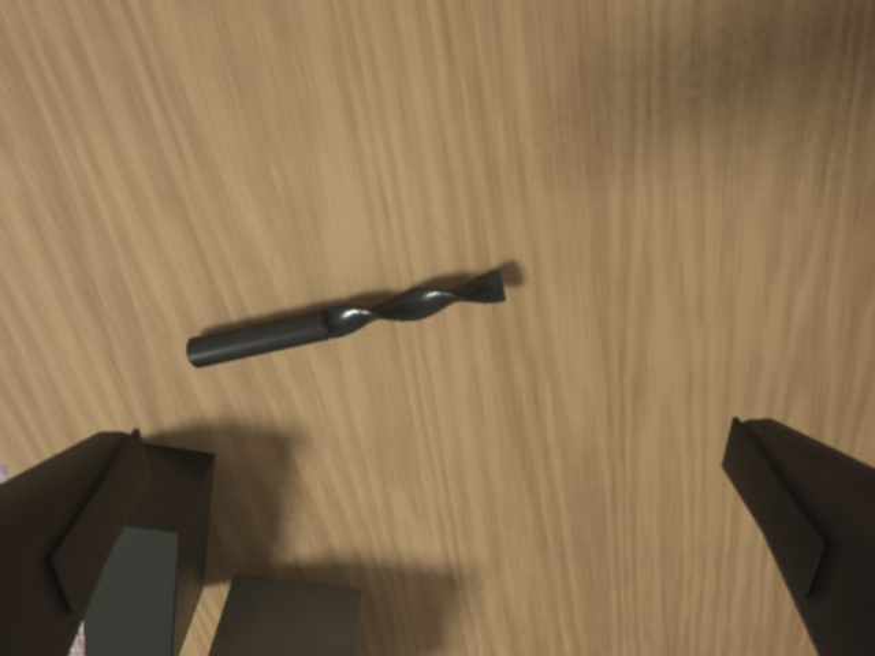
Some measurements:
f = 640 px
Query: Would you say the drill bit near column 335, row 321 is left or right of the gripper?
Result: left
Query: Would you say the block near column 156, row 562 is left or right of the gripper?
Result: left
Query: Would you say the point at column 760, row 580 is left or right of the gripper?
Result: right
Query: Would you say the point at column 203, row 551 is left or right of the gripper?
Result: left
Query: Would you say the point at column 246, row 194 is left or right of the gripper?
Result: left
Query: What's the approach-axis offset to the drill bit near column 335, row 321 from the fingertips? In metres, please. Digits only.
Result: 0.104
